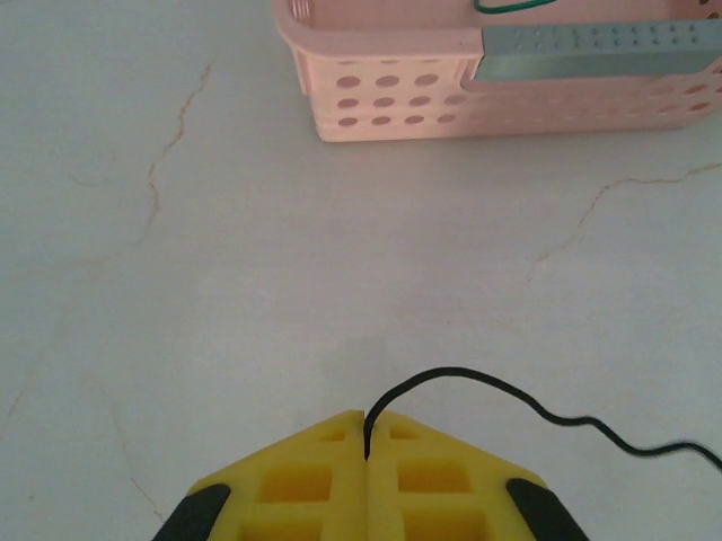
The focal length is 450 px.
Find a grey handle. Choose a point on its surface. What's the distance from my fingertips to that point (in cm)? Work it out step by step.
Where the fingertips would meet: at (369, 434), depth ≈ 9.4 cm
Grey handle: at (675, 47), depth ≈ 13.8 cm
Forward = object depth − fingertip depth = 13.8 − 9.4 = 4.4 cm
Right of the fingertips ≈ 9.7 cm
Down from the fingertips ≈ -10.5 cm
Straight-line distance = √(forward² + right² + down²) = √(4.4² + 9.7² + (-10.5)²) = 15.0 cm
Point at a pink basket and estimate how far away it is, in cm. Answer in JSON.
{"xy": [387, 68], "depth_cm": 15.2}
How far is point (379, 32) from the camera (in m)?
0.136
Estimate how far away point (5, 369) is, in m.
0.194
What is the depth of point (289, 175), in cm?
21.5
